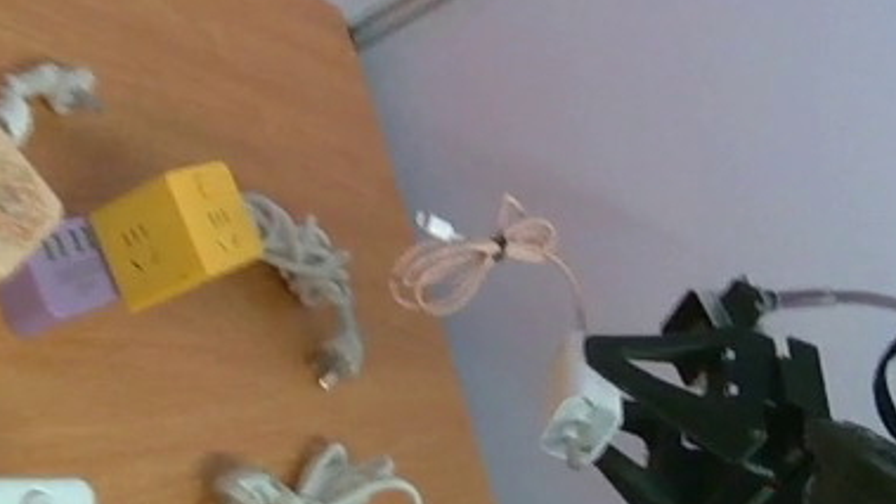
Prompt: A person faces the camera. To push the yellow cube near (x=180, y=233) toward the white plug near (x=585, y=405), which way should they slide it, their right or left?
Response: left

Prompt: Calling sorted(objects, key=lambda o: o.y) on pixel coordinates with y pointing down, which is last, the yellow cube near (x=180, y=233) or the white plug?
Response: the white plug

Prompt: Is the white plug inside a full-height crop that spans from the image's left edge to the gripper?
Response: no

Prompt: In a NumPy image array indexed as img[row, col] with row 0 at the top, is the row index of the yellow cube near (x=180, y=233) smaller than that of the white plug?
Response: yes

